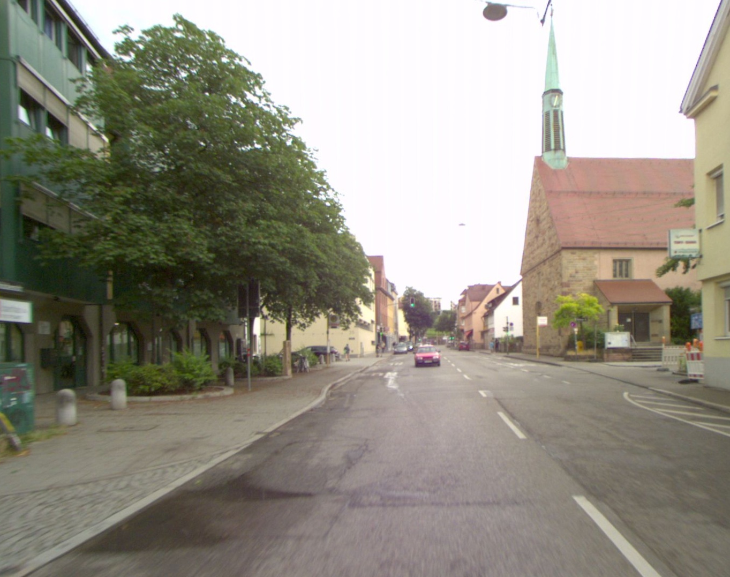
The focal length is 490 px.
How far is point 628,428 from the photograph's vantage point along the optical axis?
8521mm

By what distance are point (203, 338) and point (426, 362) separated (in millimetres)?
16278

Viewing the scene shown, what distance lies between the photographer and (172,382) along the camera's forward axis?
14367 millimetres

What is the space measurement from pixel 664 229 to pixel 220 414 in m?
40.9

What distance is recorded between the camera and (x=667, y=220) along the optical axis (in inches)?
1586

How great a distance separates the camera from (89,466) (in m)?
7.45

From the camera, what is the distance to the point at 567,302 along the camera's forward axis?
32.8 meters

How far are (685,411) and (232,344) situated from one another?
95.5 feet

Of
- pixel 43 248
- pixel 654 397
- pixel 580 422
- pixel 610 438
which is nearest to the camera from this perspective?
pixel 610 438

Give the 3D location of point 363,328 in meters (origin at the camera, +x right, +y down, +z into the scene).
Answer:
(0.26, 4.59, 54.70)

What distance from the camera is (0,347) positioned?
15238 millimetres

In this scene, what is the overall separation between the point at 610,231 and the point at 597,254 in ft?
9.53

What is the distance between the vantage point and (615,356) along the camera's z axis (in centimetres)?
3037

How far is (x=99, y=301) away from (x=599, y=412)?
17.1m

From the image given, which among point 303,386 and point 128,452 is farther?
point 303,386

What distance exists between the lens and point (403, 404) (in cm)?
1336

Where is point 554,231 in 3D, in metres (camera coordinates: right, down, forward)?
(16.44, -4.83, 40.96)

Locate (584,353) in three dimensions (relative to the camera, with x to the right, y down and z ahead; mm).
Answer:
(14920, 4378, 31022)

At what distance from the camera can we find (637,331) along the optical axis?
36.0 metres

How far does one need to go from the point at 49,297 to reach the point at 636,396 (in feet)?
57.2

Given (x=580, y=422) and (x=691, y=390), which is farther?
(x=691, y=390)

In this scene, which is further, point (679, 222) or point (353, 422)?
point (679, 222)

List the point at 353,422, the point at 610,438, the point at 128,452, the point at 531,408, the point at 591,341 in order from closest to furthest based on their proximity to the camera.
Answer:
the point at 610,438 < the point at 128,452 < the point at 353,422 < the point at 531,408 < the point at 591,341
